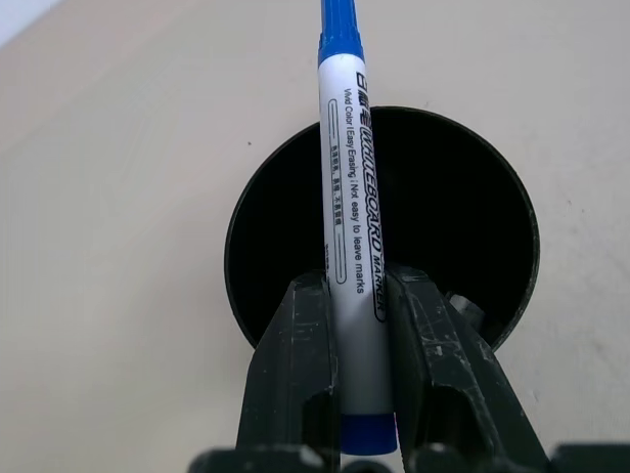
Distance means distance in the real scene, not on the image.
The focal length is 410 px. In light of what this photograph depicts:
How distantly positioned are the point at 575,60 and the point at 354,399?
0.25m

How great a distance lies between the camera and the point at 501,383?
6.1 centimetres

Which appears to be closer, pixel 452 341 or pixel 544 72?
pixel 452 341

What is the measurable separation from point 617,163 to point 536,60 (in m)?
0.08

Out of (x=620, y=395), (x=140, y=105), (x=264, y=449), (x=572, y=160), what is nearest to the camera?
(x=264, y=449)

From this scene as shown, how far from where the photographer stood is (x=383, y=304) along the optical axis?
3.47 inches

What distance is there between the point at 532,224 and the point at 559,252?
8.8 cm

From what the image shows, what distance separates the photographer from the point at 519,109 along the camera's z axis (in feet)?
0.76

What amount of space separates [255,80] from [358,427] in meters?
0.28

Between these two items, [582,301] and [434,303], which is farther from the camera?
[582,301]

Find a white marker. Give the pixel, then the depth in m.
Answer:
(351, 192), 0.098 m

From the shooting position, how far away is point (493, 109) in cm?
23.6

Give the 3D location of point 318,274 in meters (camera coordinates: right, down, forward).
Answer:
(0.001, 0.009, 0.094)

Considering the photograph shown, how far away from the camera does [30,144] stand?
14.23 inches

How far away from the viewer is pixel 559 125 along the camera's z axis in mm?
221

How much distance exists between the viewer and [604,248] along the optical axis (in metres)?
0.19

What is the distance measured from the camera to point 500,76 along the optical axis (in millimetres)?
243

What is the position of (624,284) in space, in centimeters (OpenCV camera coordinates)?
(14.2, 2.2, 18.5)
